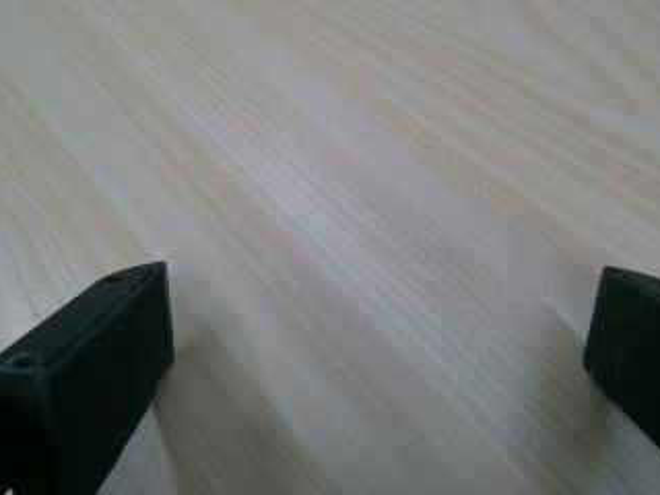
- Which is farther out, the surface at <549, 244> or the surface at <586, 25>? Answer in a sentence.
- The surface at <586, 25> is farther.
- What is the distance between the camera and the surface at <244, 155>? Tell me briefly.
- 124 millimeters.
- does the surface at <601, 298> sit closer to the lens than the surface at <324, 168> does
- yes
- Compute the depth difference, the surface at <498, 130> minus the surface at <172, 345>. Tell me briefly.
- About 31 millimeters.
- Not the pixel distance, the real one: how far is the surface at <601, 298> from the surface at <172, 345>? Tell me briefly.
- Close to 86 millimeters.
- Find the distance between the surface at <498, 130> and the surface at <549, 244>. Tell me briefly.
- Around 37 millimeters, point to point.
